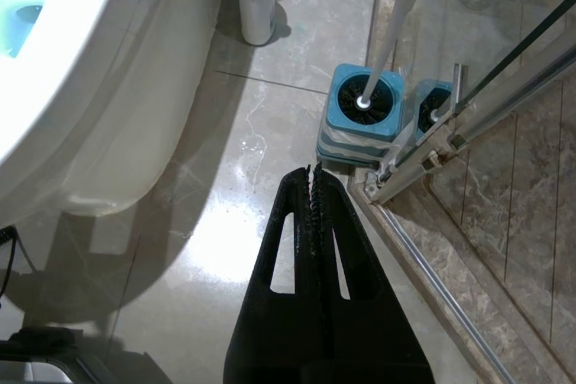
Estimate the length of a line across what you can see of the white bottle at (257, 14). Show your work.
Real span ~ 5.7 cm
Edge pixels: (241, 16), (273, 14)
Apparent span = sqrt((273 - 241)**2 + (16 - 14)**2) = 32 px
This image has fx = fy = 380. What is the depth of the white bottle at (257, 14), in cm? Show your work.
Depth = focal length * real span / apparent span = 380 * 5.7 / 32 = 67.7 cm
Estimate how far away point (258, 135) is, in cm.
70.1
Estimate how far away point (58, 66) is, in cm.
28.4
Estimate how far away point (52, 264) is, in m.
0.645
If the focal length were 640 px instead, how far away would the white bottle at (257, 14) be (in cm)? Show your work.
Depth = focal length * real span / apparent span = 640 * 5.7 / 32 = 114.0 cm
